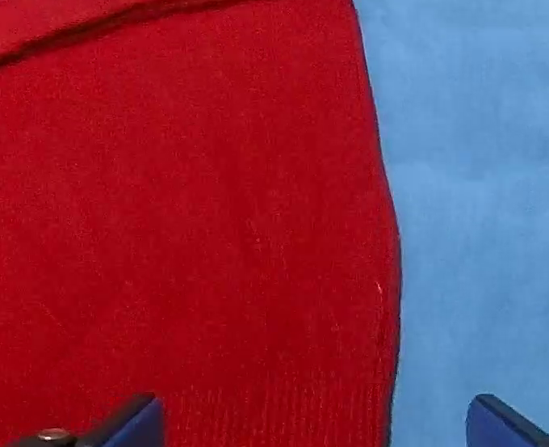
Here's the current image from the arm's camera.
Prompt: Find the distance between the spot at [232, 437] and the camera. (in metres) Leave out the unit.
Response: 0.195

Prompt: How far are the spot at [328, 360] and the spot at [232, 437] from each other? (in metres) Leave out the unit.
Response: 0.045

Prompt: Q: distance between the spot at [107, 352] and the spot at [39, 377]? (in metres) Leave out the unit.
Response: 0.032

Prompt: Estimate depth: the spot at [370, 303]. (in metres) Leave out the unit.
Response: 0.225

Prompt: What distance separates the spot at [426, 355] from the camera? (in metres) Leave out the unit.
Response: 0.207

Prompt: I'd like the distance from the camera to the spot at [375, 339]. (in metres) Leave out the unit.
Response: 0.214

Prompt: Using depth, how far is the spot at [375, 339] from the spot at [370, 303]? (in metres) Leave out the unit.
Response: 0.016

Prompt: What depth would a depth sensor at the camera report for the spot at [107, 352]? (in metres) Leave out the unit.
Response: 0.229

